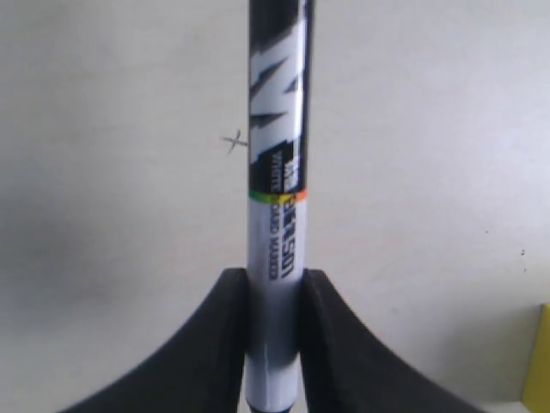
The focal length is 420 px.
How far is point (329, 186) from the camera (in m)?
0.16
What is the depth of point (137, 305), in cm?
15.0
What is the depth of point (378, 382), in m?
0.07
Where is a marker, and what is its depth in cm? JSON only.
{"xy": [279, 64], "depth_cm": 8.6}
